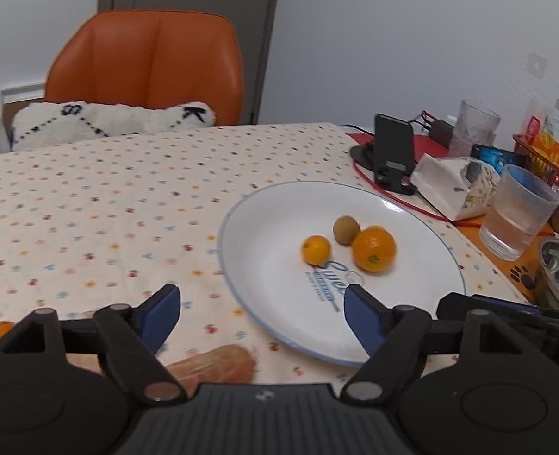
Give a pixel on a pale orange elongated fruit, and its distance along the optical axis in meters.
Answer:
(221, 365), 0.193 meters

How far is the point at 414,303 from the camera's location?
273mm

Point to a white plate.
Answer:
(267,307)

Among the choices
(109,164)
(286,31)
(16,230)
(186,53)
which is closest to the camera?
(16,230)

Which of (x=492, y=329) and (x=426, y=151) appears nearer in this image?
(x=492, y=329)

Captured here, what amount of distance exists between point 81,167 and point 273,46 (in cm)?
153.2

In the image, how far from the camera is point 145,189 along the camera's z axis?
0.350m

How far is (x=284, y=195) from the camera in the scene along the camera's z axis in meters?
0.323

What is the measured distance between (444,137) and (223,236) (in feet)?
1.935

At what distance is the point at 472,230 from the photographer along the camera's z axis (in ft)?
1.329

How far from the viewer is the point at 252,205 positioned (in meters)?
0.298

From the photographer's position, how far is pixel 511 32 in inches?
24.28

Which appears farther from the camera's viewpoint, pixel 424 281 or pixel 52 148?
pixel 52 148

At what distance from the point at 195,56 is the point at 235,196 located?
47.1cm

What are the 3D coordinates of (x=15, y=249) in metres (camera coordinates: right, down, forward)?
(-0.236, 0.024, 0.242)

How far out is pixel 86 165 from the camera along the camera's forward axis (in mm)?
368

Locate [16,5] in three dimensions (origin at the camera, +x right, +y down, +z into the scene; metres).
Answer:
(-1.132, -0.945, 0.916)

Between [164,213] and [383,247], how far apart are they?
20.8 cm

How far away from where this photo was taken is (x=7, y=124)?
1158mm
